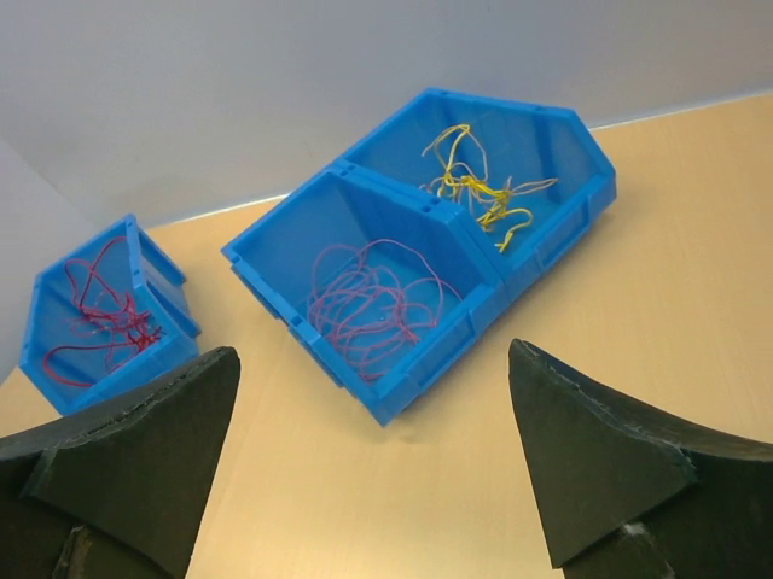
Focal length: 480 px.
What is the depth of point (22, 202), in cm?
80.5
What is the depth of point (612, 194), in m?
0.435
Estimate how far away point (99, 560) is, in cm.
7.9
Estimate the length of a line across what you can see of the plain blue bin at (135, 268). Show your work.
Real span ≈ 23.7 cm
Opposite edges: (27, 375), (181, 273)
Apparent span = sqrt((181 - 27)^2 + (375 - 273)^2) = 185 px
